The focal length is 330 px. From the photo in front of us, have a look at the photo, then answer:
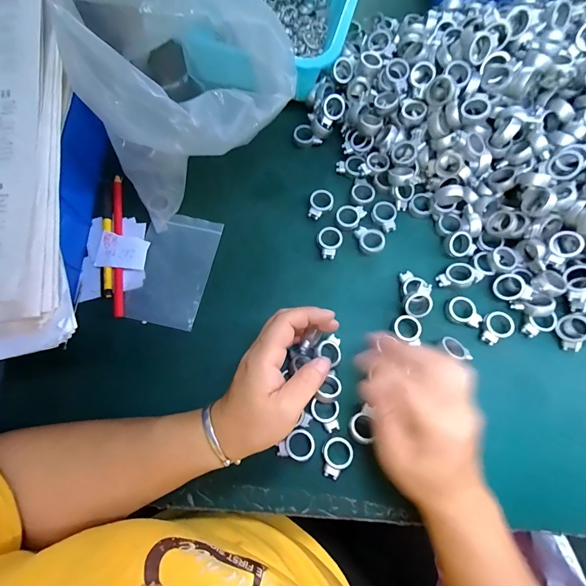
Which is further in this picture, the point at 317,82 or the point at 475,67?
the point at 317,82

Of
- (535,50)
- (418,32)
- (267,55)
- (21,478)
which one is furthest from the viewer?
(418,32)

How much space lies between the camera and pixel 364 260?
1.183 feet

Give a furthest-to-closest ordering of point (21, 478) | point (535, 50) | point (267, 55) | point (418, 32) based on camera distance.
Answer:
point (418, 32)
point (535, 50)
point (267, 55)
point (21, 478)

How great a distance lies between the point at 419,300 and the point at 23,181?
0.359 metres

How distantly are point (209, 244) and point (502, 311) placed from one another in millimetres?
308

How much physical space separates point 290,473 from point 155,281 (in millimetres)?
232

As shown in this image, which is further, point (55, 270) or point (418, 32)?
point (418, 32)

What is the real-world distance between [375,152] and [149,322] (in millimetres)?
308

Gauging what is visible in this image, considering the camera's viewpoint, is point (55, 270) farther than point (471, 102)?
No

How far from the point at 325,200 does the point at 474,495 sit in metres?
0.294

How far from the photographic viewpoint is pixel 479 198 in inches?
14.57

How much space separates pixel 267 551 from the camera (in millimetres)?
266

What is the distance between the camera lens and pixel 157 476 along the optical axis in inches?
9.20

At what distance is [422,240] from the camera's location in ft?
1.206

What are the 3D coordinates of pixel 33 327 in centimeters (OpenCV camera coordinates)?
(-18.9, 2.6, 22.3)

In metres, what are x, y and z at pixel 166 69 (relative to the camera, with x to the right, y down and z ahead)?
(-0.141, -0.245, 0.361)

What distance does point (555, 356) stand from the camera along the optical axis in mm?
342

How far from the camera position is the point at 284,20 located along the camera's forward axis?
0.436 m

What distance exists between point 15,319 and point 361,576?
42.2 cm

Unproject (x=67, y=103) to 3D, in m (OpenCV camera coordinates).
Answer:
(-0.189, -0.158, 0.266)

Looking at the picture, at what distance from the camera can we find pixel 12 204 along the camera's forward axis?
0.787ft

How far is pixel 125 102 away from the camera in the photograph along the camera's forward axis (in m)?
0.247
